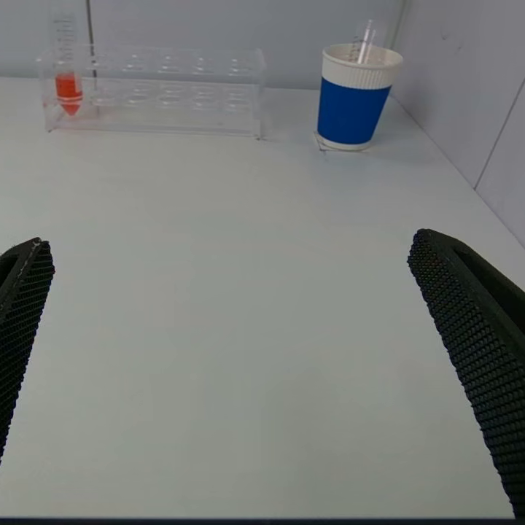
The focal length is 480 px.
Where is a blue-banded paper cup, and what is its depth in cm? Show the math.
Pixel: (354, 82)
Opposite edges: (355, 150), (362, 63)
Size in pixels = sqrt((362 - 355)^2 + (150 - 63)^2) = 87 px
Actual size: about 9.0 cm
Depth = focal length * actual size / size in pixels = 480 * 9.0 / 87 = 49.7 cm
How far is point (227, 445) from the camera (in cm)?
23.3
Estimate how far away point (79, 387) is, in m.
0.257
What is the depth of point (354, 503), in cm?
21.2
